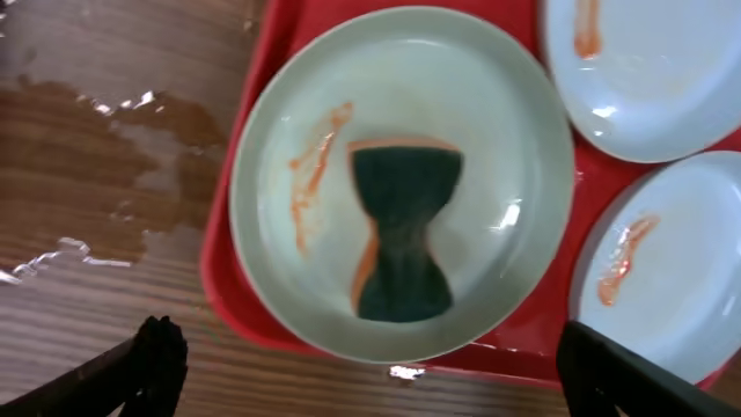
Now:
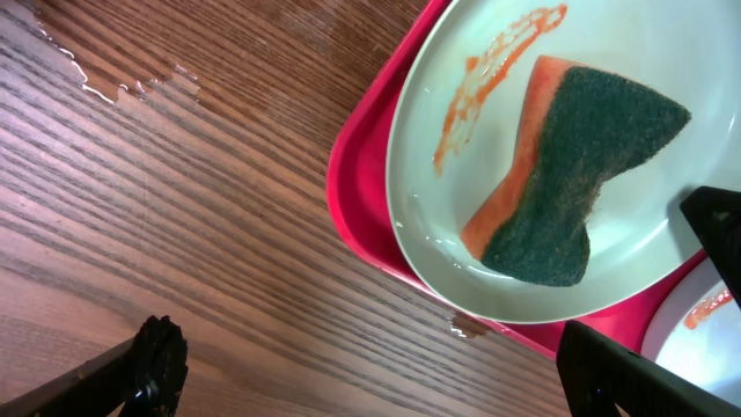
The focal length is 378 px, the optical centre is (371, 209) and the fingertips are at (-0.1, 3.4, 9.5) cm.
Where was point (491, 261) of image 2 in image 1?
[367, 313]
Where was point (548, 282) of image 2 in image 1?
[421, 316]
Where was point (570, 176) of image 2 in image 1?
[393, 229]
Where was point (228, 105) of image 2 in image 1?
[114, 258]
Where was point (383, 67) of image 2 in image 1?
[217, 189]
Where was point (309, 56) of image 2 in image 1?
[165, 201]
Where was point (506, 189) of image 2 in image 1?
[370, 248]
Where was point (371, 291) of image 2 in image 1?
[299, 370]
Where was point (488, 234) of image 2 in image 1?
[359, 290]
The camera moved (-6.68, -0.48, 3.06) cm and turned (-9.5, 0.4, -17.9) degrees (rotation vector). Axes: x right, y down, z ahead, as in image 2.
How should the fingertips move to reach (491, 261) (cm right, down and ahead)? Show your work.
Same point in image 1: (367, 313)
Lens distortion: small
With the camera's turn undone = (367, 313) rotated by (9.5, -0.4, 17.9) degrees = (343, 243)
Disparity in x = 343 − 491 = -148 px
Pixels from centre = 343 − 371 = -28 px
Depth = (focal length × move right − pixels from centre × move ahead) ÷ disparity = (378 × (-6.68) − (-28) × 3.06) ÷ (-148) = (-2525.04 − (-85.68)) ÷ (-148) = -2439.36 ÷ (-148) = 16.5 cm
Right of the camera = (x − centre x) × depth ÷ focal length = (491 − 371) × 16.5 ÷ 378 = 5.2 cm
Down from the camera = (y − centre y) × depth ÷ focal length = (261 − 209) × 16.5 ÷ 378 = 2.3 cm
From the fingertips = (right, down, depth) − fingertips = (5.2, 2.3, 16.5) − (-0.1, 3.4, 9.5) = (5.3, -1.1, 7.0) cm
Is that point where the fingertips would close? no
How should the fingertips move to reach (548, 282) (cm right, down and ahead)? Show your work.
Same point in image 1: (421, 316)
Lens distortion: small
With the camera's turn undone = (421, 316) rotated by (9.5, -0.4, 17.9) degrees = (392, 261)
Disparity in x = 392 − 548 = -156 px
Pixels from centre = 392 − 371 = 21 px
Depth = (focal length × move right − pixels from centre × move ahead) ÷ disparity = (378 × (-6.68) − 21 × 3.06) ÷ (-156) = (-2525.04 − 64.26) ÷ (-156) = -2589.3 ÷ (-156) = 16.6 cm
Right of the camera = (x − centre x) × depth ÷ focal length = (548 − 371) × 16.6 ÷ 378 = 7.8 cm
Down from the camera = (y − centre y) × depth ÷ focal length = (282 − 209) × 16.6 ÷ 378 = 3.2 cm
From the fingertips = (right, down, depth) − fingertips = (7.8, 3.2, 16.6) − (-0.1, 3.4, 9.5) = (7.9, -0.2, 7.1) cm
Is that point where the fingertips would close? no
